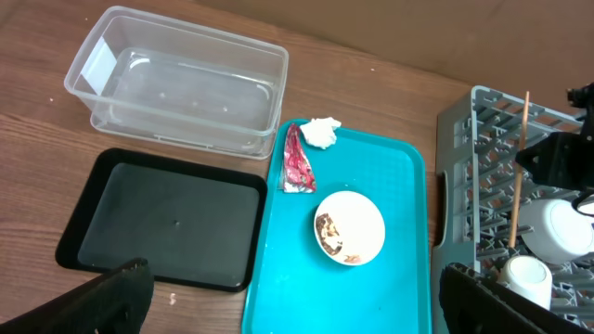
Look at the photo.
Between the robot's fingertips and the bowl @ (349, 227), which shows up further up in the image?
The bowl @ (349, 227) is further up in the image.
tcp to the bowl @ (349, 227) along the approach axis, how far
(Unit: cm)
34.9 cm forward.
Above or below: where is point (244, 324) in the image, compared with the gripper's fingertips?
Point (244, 324) appears below the gripper's fingertips in the image.
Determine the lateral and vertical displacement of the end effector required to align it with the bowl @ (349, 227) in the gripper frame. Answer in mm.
The gripper should go 88 mm right and 247 mm down.
